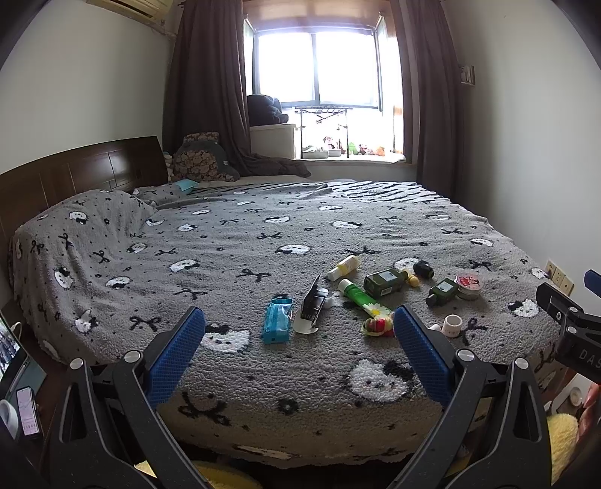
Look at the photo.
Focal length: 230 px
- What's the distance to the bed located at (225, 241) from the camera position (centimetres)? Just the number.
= 70.7
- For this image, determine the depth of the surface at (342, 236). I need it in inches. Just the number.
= 27.2
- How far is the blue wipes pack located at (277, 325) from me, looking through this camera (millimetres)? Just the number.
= 349
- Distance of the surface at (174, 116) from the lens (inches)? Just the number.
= 60.9
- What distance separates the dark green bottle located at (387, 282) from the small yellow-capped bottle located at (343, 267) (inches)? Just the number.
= 4.2
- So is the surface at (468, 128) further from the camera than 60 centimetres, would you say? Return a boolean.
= True
